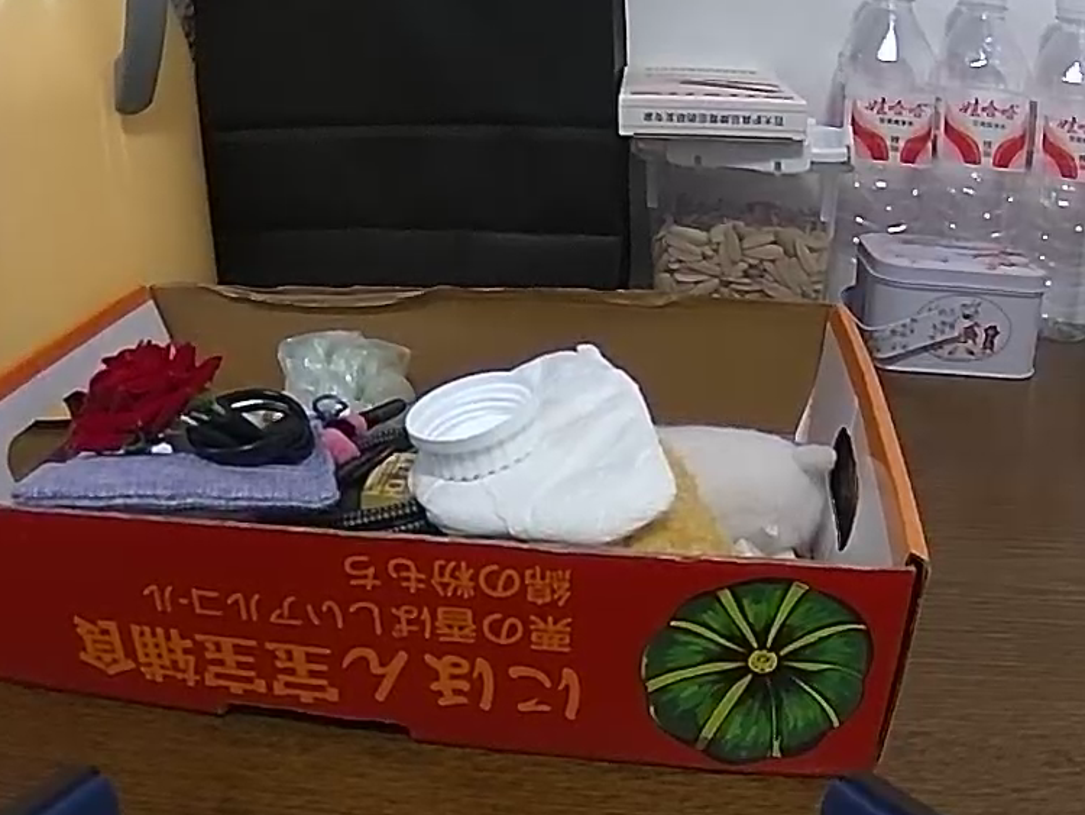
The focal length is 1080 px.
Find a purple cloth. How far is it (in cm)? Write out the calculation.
Pixel: (97, 481)
Edge pixels: (16, 483), (336, 483)
Size in pixels = 336 - 16 = 320 px
Real size: about 10.4 cm
Distance = focal length * real size / size in pixels = 1080 * 10.4 / 320 = 35.1 cm
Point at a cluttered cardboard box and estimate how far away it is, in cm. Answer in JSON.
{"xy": [757, 665], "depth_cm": 26.4}
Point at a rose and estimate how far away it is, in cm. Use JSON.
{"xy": [146, 384], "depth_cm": 36.2}
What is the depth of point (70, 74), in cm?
46.1
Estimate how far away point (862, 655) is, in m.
0.256
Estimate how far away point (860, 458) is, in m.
0.339
